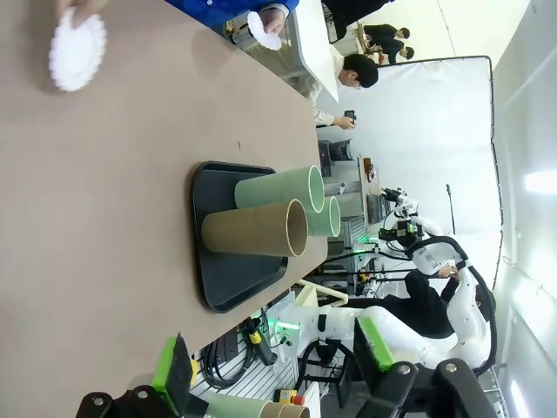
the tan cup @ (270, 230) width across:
0.069 meters
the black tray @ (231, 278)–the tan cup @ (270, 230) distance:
0.180 meters
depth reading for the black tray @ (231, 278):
0.570 meters
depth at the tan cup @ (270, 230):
0.439 meters
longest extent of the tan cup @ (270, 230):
0.167 meters
